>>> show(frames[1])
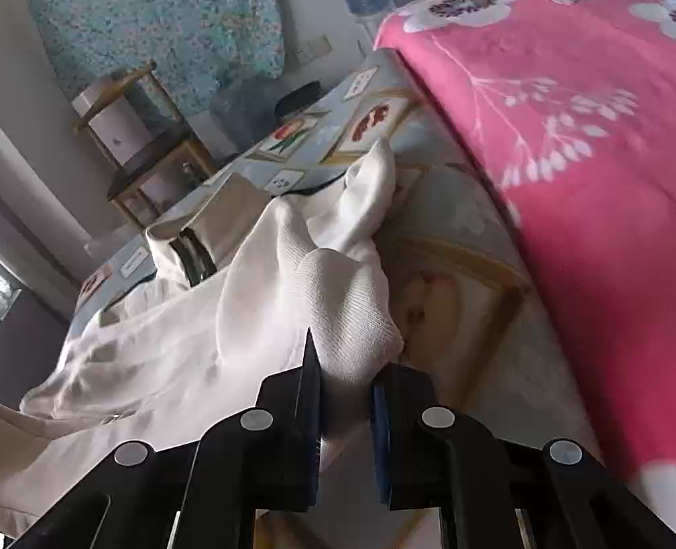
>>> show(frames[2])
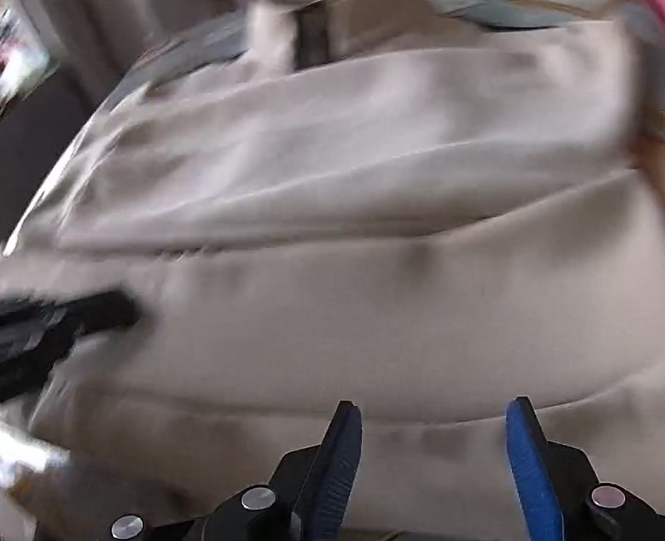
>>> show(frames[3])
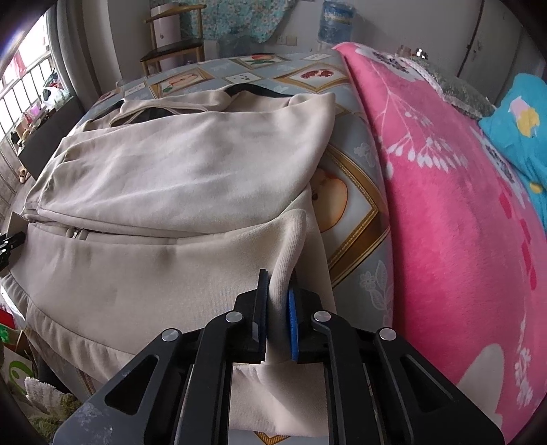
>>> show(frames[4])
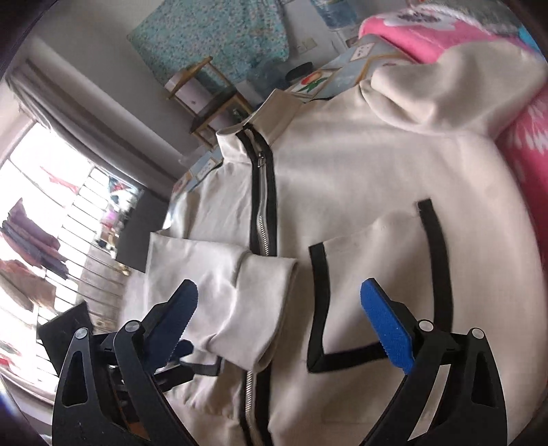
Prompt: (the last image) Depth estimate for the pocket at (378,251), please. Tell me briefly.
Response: About 4.8 in from the camera.

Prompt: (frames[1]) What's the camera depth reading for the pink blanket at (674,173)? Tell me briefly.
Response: Around 7.8 in.

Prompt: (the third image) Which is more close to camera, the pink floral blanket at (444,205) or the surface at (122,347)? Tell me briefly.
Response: The surface at (122,347), by the look of it.

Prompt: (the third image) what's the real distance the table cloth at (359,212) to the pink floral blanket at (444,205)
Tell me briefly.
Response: That's roughly 3.8 in.

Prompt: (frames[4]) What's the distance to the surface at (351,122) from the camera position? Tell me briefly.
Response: About 8.4 in.

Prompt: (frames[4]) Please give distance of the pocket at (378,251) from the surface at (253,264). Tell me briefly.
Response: They're about 4.3 in apart.

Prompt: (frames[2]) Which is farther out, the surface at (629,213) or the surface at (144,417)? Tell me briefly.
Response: The surface at (144,417) lies farther out.

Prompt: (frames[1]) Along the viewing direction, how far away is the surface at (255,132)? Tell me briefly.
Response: Looks like 69.2 in.

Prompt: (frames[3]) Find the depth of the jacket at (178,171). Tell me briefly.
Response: Around 6.9 in.

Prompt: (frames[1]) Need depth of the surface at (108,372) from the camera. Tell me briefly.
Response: It's roughly 14.1 in from the lens.

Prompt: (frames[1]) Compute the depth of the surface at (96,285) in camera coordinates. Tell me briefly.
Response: Maybe 25.2 in.

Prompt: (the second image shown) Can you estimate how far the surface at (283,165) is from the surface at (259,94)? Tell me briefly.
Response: Around 4.0 in, point to point.

